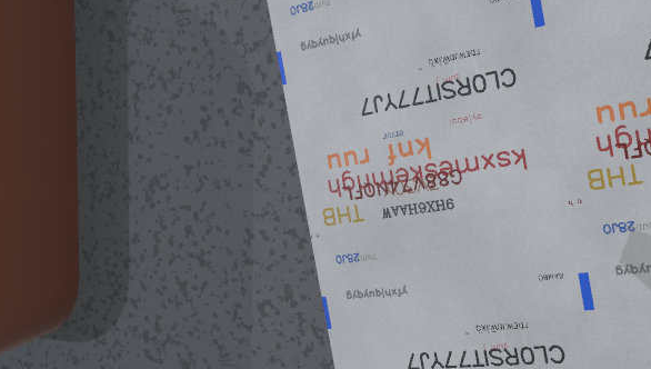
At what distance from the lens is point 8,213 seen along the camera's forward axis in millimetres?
216

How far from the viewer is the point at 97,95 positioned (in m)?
0.23

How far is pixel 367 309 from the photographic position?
204mm

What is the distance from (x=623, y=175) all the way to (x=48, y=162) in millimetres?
199

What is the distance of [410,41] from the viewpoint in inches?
7.34

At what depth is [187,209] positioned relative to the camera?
0.742 feet

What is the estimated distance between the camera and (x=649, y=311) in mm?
170

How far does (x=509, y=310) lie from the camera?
0.19 meters

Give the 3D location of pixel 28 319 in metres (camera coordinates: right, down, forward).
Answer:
(-0.109, 0.050, 0.230)

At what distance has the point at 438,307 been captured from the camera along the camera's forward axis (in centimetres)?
19.4

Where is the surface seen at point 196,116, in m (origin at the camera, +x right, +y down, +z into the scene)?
(-0.047, -0.025, 0.220)

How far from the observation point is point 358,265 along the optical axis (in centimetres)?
20.3

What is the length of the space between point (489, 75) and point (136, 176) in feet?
0.45

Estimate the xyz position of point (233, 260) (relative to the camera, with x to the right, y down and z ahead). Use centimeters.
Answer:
(-3.3, 2.8, 22.1)
